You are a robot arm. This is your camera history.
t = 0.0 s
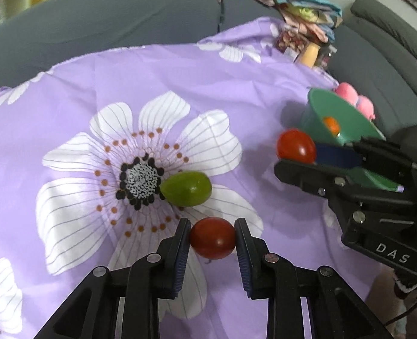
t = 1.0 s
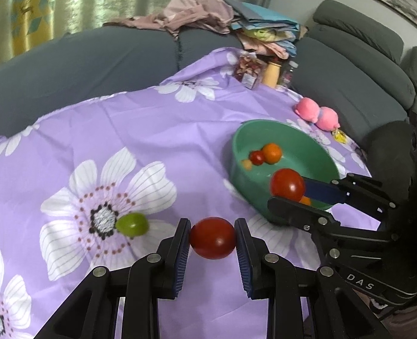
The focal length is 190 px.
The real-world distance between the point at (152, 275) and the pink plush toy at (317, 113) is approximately 683 millimeters.
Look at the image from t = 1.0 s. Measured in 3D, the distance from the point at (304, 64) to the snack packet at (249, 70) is 318 millimeters.
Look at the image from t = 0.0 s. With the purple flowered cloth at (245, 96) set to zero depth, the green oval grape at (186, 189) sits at -133 millimeters.
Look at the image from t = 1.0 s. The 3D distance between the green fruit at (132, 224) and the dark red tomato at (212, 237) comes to 156 millimeters.
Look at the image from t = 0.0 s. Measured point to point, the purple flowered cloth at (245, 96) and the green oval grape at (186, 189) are 210 millimeters apart.
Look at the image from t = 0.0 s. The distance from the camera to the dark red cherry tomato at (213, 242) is 101 millimeters.
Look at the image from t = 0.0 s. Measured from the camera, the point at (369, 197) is 67 millimeters away.
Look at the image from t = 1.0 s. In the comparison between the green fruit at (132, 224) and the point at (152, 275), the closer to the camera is the point at (152, 275).
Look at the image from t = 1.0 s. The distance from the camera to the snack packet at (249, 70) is 597 millimeters.
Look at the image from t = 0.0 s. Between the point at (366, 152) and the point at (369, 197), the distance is 63 millimeters.
